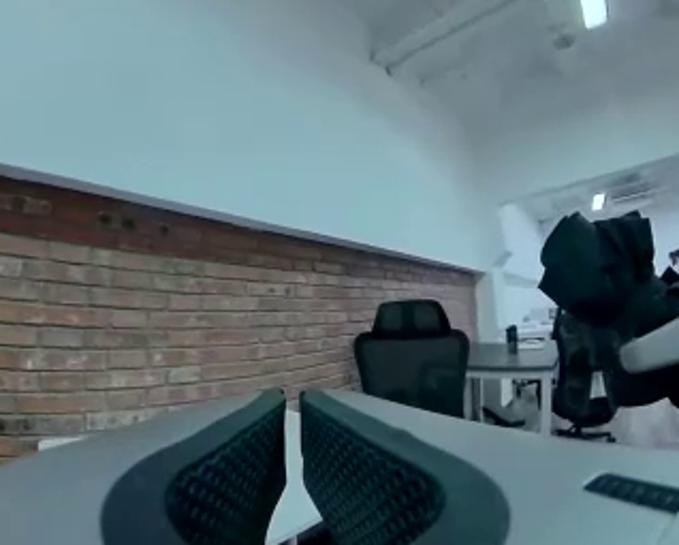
Let me check the distance from the point at <487, 199> to the point at <519, 180>. Answer in metres. Use a full sentence.
Answer: The distance separating the point at <487, 199> and the point at <519, 180> is roughly 0.40 m.
Let me check the distance from the point at <270, 281> to the point at <479, 214>. Answer in metres. Use a full sentence.
Answer: The distance separating the point at <270, 281> and the point at <479, 214> is roughly 2.71 m.
Let me check the distance from the point at <285, 39> to the point at <48, 274>. Answer in metres. Use a full sentence.
Answer: The distance separating the point at <285, 39> and the point at <48, 274> is roughly 1.40 m.
How far does the point at <270, 281> lie from the point of view of this shot? Answer in metres. Use a full sentence.
Answer: Relative to the camera, the point at <270, 281> sits at a depth of 1.24 m.
The point at <479, 214> or the point at <285, 39>: which one is farther away from the camera? Use a full sentence.
Answer: Seen from the camera, of the point at <479, 214> and the point at <285, 39> the further one is the point at <479, 214>.
Estimate the camera's range to the point at <48, 274>. Answer in metres. Use a full sentence.
Answer: Relative to the camera, the point at <48, 274> sits at a depth of 0.64 m.
Out of the point at <487, 199> and the point at <255, 110>, which is closer in? Use a full sentence.
Answer: Between the point at <487, 199> and the point at <255, 110>, the one that comes first in depth is the point at <255, 110>.
What is the depth value of the point at <519, 180>? Answer in metres. Use a full sentence.
Answer: The point at <519, 180> appears at a camera distance of 3.23 m.
